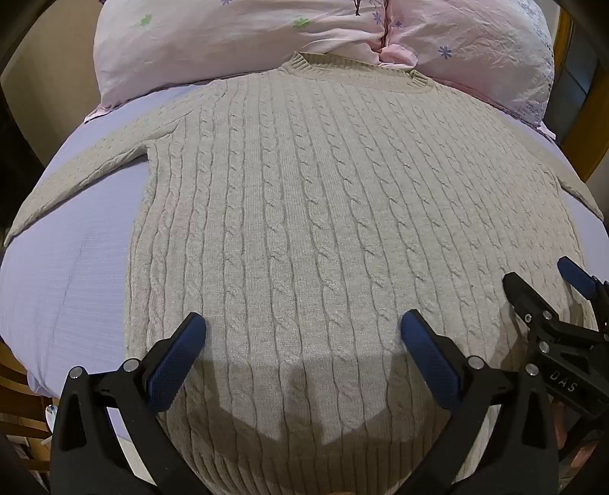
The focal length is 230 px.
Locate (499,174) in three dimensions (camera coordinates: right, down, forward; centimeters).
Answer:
(19.8, -7.7, 16.7)

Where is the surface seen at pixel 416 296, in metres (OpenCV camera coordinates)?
(0.063, 0.026, 0.118)

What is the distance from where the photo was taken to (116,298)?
4.68 inches

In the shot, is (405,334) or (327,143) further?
(327,143)

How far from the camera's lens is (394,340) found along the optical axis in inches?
4.33

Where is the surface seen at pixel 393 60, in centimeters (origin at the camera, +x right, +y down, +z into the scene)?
(14.6, -30.8, 26.7)

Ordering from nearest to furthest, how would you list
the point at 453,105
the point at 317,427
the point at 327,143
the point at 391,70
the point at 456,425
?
the point at 456,425
the point at 317,427
the point at 327,143
the point at 453,105
the point at 391,70

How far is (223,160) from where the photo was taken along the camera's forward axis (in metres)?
0.170

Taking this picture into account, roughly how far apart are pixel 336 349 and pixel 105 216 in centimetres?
20.9

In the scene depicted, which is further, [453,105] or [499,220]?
[453,105]

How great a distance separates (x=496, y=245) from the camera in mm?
130

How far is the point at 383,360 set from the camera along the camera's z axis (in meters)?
0.106

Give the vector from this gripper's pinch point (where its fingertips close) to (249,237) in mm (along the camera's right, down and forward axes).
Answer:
(-32, -43, 7)

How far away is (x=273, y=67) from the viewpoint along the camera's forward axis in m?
0.276

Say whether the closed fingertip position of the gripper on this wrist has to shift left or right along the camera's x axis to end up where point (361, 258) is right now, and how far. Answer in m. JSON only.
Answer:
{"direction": "right", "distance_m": 0.033}

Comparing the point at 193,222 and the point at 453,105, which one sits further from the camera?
the point at 453,105

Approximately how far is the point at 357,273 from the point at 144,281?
0.426 feet

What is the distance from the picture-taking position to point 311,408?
96mm

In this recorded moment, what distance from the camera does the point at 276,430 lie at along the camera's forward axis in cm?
9.1

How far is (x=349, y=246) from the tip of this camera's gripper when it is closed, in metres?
0.046

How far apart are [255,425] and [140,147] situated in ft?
0.828

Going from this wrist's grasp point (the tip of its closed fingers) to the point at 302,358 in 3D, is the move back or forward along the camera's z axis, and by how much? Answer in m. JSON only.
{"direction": "back", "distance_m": 0.023}

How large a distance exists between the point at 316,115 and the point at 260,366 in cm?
21.1

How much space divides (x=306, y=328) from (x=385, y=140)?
165 mm

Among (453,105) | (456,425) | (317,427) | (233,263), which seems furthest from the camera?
(453,105)

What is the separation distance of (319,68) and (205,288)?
32.1 cm

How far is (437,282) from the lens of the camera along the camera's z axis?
121 mm
